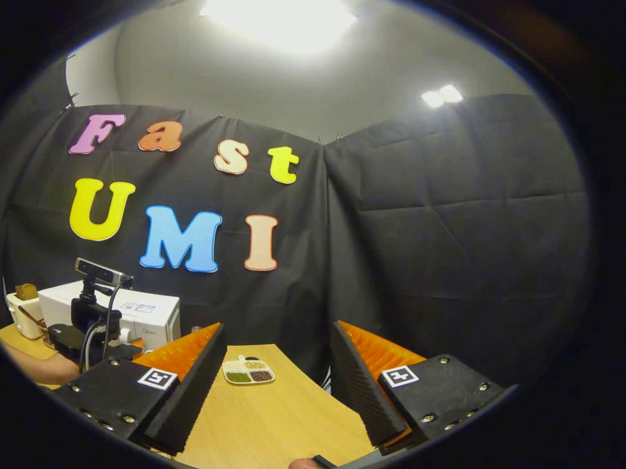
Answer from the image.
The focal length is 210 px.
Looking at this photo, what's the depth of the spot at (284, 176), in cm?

105.9 centimetres

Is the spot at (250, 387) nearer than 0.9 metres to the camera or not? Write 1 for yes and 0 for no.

1

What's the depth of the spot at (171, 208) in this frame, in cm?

74.8 centimetres

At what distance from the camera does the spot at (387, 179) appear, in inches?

32.8 inches

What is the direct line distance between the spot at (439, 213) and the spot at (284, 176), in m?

0.772 metres

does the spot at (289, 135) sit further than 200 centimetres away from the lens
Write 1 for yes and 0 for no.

0

